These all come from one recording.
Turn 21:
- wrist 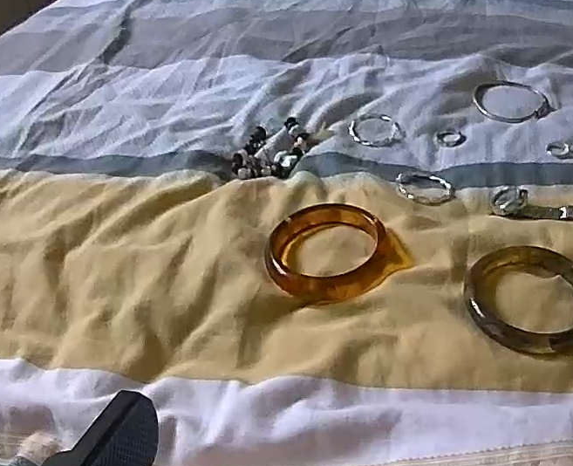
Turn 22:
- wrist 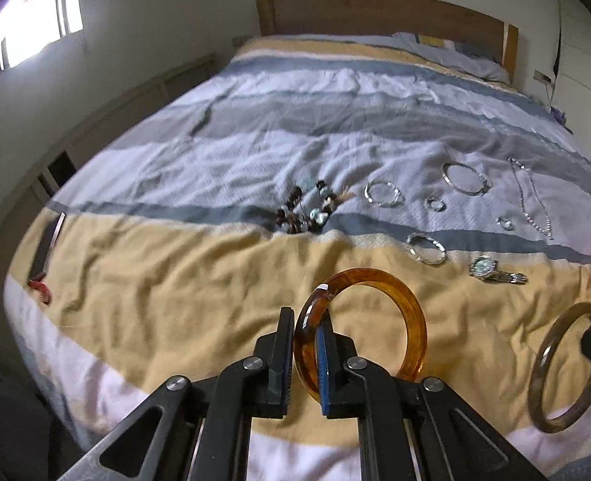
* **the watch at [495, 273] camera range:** 171 mm
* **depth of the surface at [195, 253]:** 224 mm
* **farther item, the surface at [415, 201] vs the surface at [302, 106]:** the surface at [302, 106]
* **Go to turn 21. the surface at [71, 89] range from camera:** 547 mm
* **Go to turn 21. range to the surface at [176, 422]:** 257 mm
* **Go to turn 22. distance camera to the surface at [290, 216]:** 241 mm
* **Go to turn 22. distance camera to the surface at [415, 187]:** 255 mm
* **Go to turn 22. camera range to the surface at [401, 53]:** 947 mm
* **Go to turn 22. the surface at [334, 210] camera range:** 242 mm
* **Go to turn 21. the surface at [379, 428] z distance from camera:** 230 mm
